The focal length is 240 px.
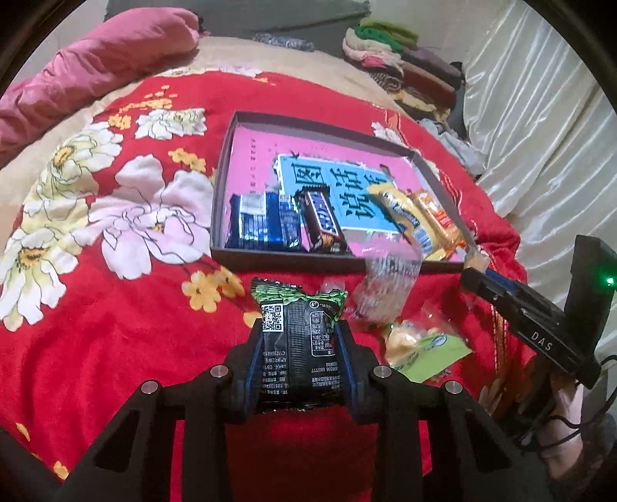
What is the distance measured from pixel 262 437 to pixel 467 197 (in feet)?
1.51

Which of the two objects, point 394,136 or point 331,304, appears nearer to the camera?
point 331,304

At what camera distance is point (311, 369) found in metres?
0.10

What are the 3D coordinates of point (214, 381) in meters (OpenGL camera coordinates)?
(-0.030, -0.039, -0.069)

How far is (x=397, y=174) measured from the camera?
0.33 metres

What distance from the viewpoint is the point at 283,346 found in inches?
3.98

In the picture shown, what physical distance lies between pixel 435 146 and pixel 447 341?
57.7cm

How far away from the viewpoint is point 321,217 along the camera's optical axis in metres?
0.20

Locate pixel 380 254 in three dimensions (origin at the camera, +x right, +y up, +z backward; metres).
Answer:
(0.055, 0.007, -0.164)

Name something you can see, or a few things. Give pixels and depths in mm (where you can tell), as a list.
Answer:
- black-and-green packet (299,348): 101 mm
- clear-wrapped biscuit (385,294)
- yellow-green packet (420,348): 149 mm
- red floral blanket (127,270): 130 mm
- shallow box (247,128): 273 mm

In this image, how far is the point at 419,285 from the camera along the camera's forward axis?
0.21m

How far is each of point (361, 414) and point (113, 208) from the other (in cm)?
25.6

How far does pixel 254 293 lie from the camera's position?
0.12 meters

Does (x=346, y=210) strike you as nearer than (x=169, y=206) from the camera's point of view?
No

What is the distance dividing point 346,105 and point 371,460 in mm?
617

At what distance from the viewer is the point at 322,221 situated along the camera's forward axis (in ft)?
0.67

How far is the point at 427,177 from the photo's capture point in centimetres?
33.0

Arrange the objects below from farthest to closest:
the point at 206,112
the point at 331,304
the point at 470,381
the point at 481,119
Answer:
1. the point at 481,119
2. the point at 206,112
3. the point at 470,381
4. the point at 331,304
